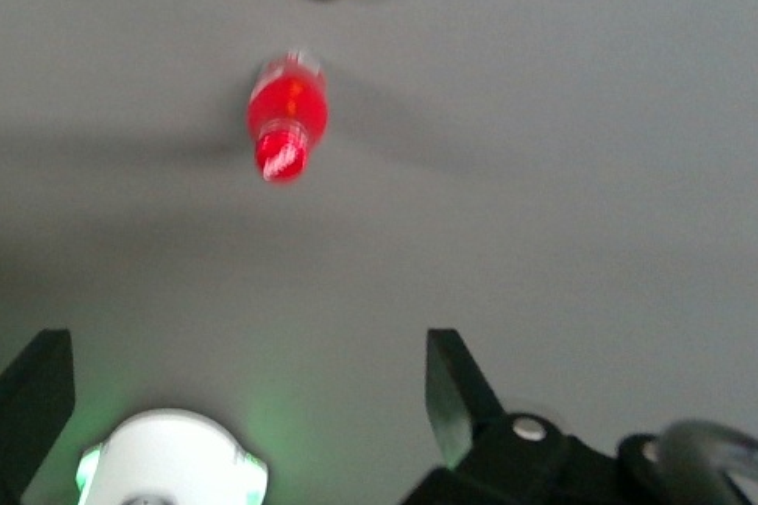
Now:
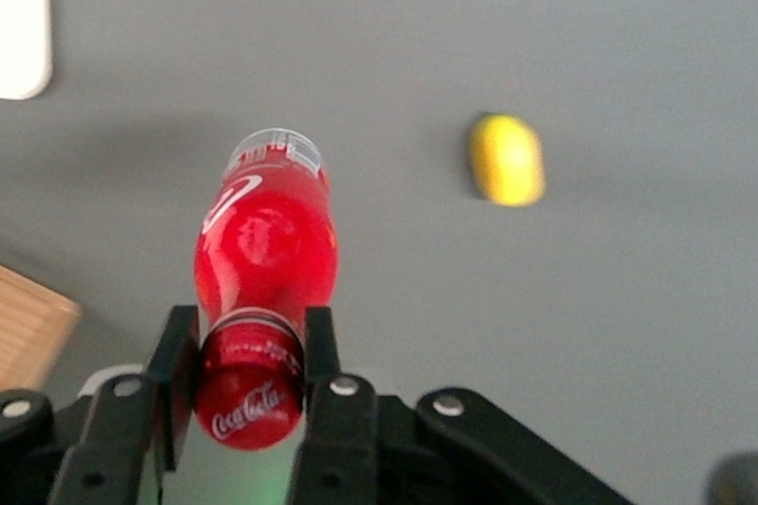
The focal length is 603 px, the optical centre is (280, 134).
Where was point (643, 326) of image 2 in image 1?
[539, 186]
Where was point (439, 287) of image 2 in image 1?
hidden
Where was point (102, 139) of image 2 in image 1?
out of view
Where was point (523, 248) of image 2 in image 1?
[376, 72]
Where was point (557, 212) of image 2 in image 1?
[416, 22]
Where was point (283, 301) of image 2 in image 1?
moved
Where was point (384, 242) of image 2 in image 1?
[197, 60]
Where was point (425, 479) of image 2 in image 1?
on the gripper
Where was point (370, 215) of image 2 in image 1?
[176, 22]
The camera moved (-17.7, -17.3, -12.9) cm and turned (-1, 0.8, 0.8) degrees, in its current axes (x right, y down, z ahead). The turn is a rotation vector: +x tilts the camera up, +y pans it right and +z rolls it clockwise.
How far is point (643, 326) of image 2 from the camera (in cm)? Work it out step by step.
Match in image 1: (539, 186)
Lens distortion: small
Corrected for the turn = (539, 186) rotated by (1, -0.8, -0.8) degrees = (529, 172)
Disparity in y = 172 − 326 = -154 px
Pixels from centre = 172 − 134 = 38 px
Depth = (focal length × move down − pixels from centre × move ahead) ÷ disparity = (603 × (-17.3) − 38 × (-12.9)) ÷ (-154) = (-10431.9 − (-490.2)) ÷ (-154) = -9941.7 ÷ (-154) = 64.6 cm
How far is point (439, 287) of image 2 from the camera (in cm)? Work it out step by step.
Match in image 1: hidden, so can't triangulate
Estimated depth ≈ 61.7 cm
